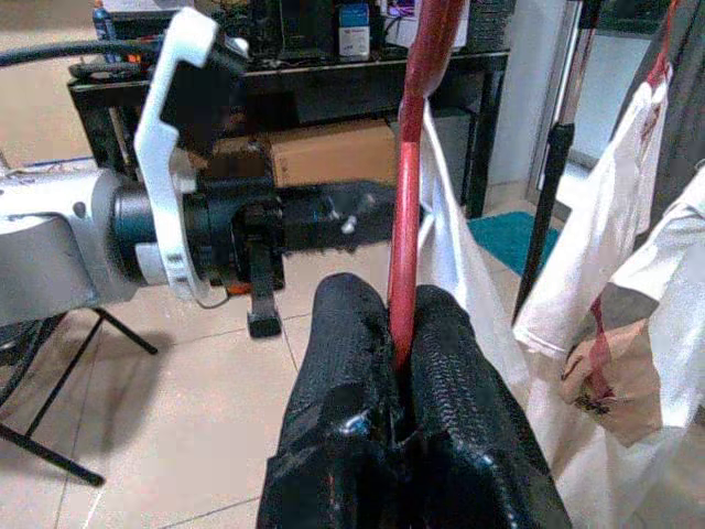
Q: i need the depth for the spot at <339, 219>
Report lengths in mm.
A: 204
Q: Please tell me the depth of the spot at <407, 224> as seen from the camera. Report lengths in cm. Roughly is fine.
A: 8
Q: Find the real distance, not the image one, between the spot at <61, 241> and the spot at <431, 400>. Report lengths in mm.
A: 172
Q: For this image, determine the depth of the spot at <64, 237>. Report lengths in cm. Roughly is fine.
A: 18
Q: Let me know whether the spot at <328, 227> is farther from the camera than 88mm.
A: yep
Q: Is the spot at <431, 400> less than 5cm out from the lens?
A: nope
